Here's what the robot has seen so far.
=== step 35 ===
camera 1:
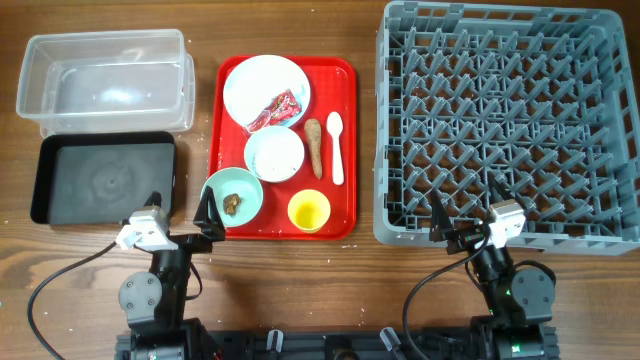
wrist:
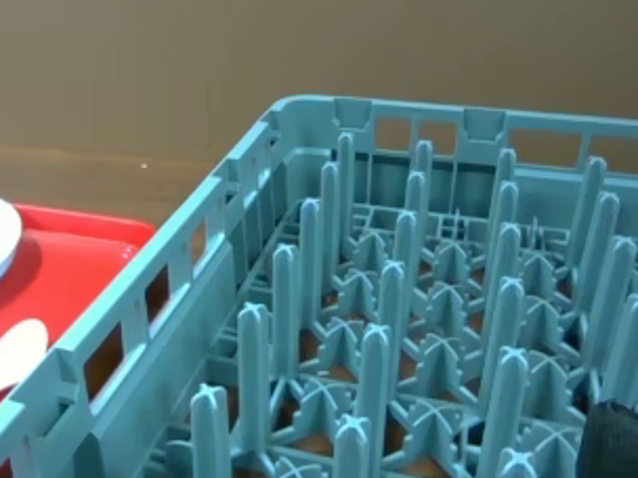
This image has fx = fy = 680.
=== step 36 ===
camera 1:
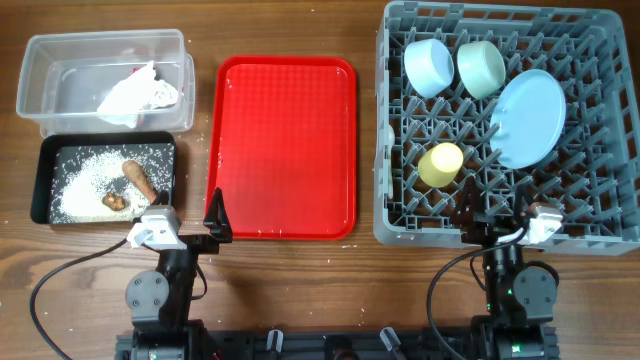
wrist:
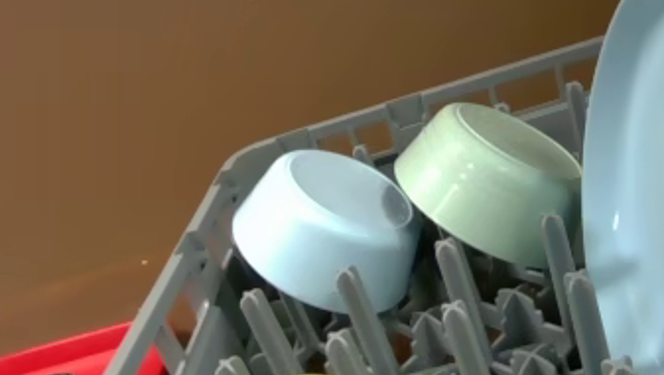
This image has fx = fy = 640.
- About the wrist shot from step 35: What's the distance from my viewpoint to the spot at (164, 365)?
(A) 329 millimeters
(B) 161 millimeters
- (A) 329 millimeters
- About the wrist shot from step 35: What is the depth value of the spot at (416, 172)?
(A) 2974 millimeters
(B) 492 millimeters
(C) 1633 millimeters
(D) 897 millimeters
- (B) 492 millimeters
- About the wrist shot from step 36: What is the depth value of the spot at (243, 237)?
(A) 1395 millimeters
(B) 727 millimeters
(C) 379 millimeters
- (C) 379 millimeters
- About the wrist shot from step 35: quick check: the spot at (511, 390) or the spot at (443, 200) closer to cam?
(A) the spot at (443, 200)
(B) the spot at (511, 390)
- (B) the spot at (511, 390)
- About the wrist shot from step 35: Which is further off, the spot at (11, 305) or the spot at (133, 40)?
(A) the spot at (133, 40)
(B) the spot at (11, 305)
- (A) the spot at (133, 40)
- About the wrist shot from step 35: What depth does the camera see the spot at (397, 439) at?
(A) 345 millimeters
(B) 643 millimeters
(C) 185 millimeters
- (A) 345 millimeters
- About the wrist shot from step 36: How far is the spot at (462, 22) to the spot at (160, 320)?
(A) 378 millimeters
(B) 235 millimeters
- (A) 378 millimeters
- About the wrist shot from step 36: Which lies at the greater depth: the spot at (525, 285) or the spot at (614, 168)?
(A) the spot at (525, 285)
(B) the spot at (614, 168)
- (A) the spot at (525, 285)
